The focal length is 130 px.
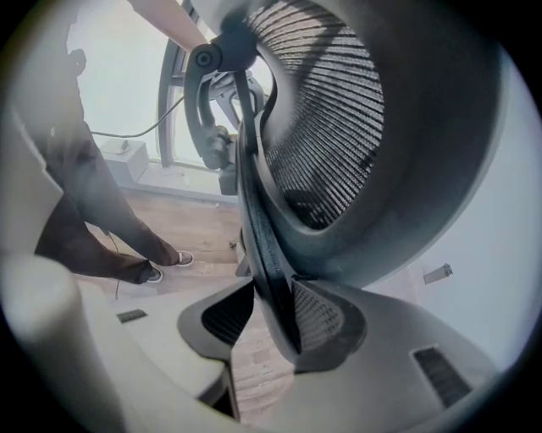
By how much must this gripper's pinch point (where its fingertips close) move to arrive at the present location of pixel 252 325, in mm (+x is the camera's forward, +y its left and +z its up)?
(674, 137, -770)

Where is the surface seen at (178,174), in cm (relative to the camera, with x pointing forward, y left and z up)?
(103.8, 90.1, 39.6)

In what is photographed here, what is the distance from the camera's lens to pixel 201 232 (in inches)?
38.82

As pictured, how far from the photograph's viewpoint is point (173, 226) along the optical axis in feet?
2.90

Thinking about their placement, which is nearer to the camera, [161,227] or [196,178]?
[161,227]

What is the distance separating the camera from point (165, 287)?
0.65 meters

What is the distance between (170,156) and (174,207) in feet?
1.79

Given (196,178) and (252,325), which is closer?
(252,325)

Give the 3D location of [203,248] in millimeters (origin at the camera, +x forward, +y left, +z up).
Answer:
(928, 542, -259)

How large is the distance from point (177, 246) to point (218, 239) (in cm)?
33.7

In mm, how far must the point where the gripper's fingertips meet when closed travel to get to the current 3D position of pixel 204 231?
1062

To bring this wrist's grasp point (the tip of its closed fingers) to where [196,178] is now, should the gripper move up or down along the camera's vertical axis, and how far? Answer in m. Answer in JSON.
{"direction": "up", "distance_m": 0.414}

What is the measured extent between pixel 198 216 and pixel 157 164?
722 mm

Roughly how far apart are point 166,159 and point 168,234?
0.76m

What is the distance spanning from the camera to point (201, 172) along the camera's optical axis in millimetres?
1186

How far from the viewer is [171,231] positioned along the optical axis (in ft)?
2.81

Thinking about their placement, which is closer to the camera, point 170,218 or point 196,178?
point 170,218

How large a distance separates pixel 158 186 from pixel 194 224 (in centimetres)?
47.3

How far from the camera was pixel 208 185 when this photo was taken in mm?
1147

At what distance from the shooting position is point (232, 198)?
1.24 metres

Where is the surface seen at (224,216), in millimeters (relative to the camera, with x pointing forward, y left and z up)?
(1172, 448, -12)

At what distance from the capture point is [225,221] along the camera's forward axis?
1146 mm

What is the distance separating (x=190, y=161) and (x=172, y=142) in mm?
265

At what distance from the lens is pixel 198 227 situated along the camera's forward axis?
1.00 m
